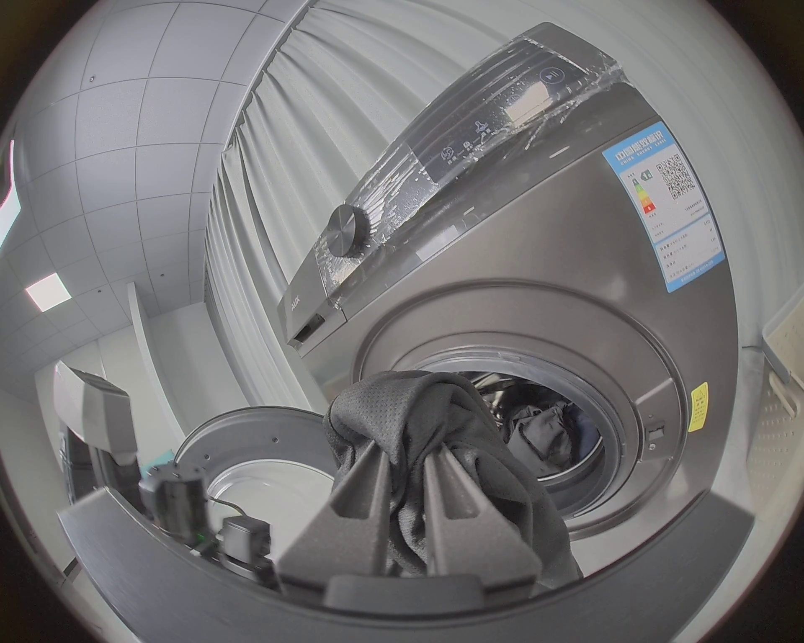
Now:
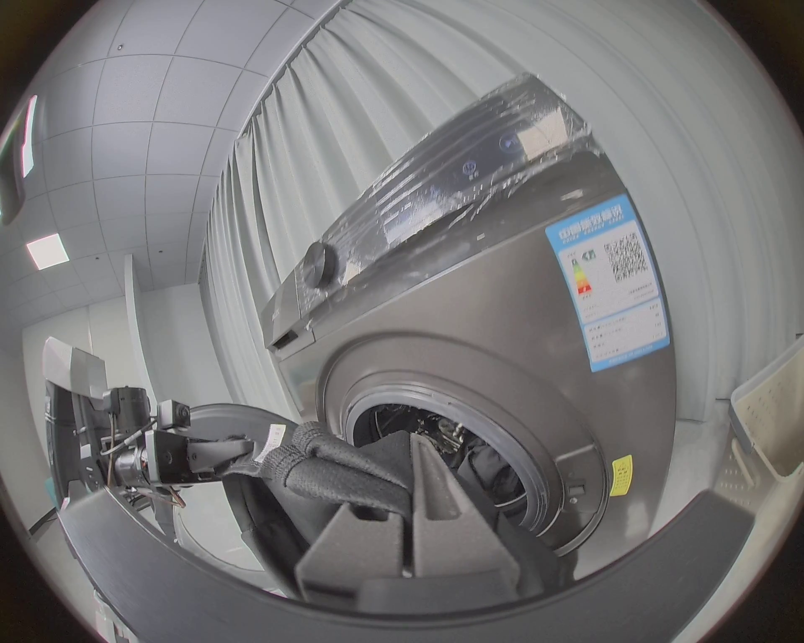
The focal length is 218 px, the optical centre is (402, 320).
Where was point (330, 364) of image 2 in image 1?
[366, 344]
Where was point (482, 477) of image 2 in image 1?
[536, 448]
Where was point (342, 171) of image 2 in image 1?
[338, 161]
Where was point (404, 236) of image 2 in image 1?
[451, 175]
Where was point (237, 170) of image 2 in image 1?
[228, 181]
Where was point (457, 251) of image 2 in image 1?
[515, 183]
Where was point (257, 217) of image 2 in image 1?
[255, 222]
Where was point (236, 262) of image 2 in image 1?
[240, 271]
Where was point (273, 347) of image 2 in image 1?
[294, 341]
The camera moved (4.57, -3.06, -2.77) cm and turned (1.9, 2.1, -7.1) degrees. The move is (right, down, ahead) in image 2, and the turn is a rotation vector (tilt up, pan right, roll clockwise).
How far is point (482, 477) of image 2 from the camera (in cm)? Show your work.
In image 1: (536, 448)
Lens distortion: too large to triangulate
Estimated depth ≈ 33.8 cm
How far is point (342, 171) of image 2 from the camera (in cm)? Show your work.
In image 1: (338, 161)
Lens distortion: too large to triangulate
Estimated depth ≈ 86.6 cm
